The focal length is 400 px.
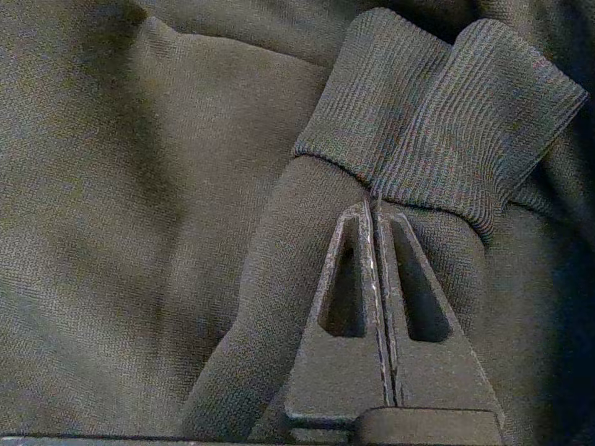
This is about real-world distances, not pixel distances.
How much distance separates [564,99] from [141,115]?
0.141m

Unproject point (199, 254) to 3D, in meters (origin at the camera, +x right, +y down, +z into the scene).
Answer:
(-0.032, 0.010, 0.136)

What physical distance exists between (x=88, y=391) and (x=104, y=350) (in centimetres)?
1.3

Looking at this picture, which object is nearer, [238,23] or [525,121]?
[525,121]

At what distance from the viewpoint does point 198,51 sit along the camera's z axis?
6.33 inches

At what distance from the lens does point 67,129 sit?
0.134 metres

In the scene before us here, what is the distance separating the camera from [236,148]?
0.154m

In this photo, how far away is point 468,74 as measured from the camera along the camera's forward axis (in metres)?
0.117

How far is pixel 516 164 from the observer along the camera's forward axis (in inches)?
4.78

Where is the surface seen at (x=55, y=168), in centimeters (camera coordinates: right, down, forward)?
(-7.1, -1.6, 12.6)

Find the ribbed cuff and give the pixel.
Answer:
(433, 117)

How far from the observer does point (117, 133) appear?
144mm

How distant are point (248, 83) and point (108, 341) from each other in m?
0.104

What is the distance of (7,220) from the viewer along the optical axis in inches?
4.79

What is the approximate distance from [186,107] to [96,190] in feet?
0.150

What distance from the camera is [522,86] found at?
0.116 meters
